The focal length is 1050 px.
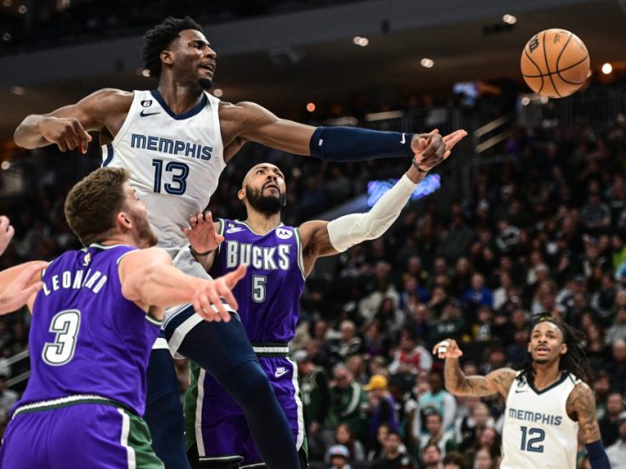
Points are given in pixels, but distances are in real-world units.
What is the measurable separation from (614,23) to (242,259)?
55.2 feet

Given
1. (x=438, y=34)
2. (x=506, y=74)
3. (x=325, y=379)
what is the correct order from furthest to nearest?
(x=506, y=74), (x=438, y=34), (x=325, y=379)

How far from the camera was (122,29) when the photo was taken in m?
25.0

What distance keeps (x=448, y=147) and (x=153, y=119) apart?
5.51 ft

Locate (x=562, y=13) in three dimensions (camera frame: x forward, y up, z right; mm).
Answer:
(20613, 4361, 4912)

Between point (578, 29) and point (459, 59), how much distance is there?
3552 millimetres

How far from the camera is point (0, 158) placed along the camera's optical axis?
34.6 meters

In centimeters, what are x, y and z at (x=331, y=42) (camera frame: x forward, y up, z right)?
(2304, 422, 40)

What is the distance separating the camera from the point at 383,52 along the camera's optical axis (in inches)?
951

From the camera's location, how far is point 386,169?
74.5 feet

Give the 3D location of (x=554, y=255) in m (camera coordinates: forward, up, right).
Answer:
(16.42, -0.32, 3.80)

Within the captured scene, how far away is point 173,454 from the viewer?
17.5 feet

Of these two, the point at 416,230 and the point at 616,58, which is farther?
the point at 616,58

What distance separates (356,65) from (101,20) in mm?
6509

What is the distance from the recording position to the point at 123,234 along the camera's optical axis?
177 inches

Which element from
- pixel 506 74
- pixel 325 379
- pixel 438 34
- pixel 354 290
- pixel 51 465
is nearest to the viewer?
pixel 51 465

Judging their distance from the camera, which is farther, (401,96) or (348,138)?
(401,96)

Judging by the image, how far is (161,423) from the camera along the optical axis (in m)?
5.40

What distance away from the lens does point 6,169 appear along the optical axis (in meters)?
29.6

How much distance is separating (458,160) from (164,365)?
17.2m

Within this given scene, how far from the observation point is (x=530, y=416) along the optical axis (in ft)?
26.9

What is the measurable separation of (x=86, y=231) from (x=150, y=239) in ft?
1.00

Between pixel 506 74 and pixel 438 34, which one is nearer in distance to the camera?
pixel 438 34
